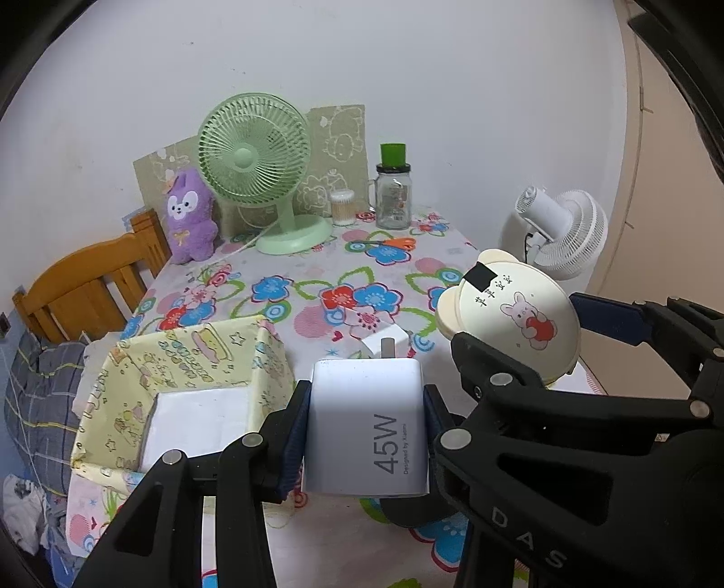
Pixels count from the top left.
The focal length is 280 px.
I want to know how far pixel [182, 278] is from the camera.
Around 49.8 cm
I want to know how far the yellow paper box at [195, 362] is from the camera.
Around 24.7 cm
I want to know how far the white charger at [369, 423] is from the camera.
Around 9.6 cm
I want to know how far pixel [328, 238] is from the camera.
Around 56.7 cm
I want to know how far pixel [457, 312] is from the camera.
Around 12.7 cm
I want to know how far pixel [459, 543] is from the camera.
Around 15.7 cm
